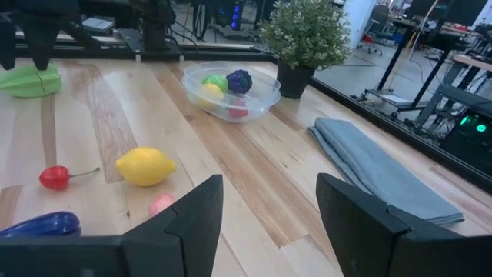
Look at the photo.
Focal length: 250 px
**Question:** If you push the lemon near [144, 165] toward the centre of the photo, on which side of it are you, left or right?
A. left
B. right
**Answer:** A

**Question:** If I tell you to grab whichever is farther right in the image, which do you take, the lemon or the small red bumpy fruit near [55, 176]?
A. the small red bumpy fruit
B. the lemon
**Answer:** B

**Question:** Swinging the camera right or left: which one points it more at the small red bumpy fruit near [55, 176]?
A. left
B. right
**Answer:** A

